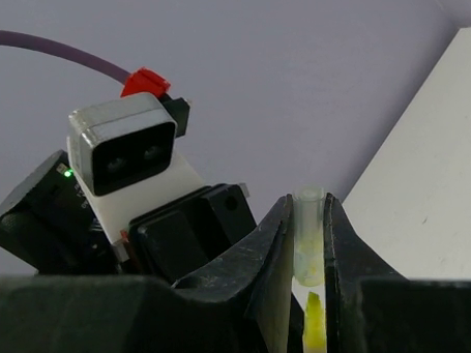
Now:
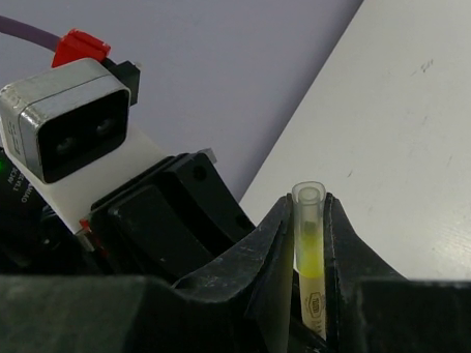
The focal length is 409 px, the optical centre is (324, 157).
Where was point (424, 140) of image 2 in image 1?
out of view
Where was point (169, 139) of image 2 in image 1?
[251, 175]
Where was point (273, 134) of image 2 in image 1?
[354, 174]
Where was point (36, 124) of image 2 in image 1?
moved
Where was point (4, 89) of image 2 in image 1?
moved
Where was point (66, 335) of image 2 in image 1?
on the gripper
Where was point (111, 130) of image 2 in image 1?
moved
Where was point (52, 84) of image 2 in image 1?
moved
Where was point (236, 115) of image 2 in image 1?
[316, 154]
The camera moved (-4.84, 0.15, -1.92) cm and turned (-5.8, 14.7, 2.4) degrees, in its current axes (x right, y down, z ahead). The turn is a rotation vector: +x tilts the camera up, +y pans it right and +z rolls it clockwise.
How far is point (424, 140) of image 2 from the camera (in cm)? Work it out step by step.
In image 1: out of view, so can't triangulate
Estimated depth ≈ 59.7 cm
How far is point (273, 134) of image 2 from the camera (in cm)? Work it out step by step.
In image 1: (354, 174)
Lens distortion: small
Corrected for the turn = (354, 174) rotated by (5.8, -14.7, -2.4) degrees = (248, 133)
Shift in x = 248 - 273 = -25 px
Pixels from centre = 248 - 324 = -76 px
Depth = (focal length * move right - pixels from centre * move ahead) / shift = (409 * (-4.84) - (-76) * (-1.92)) / (-25) = (-1979.56 - 145.92) / (-25) = -2125.48 / (-25) = 85.0 cm
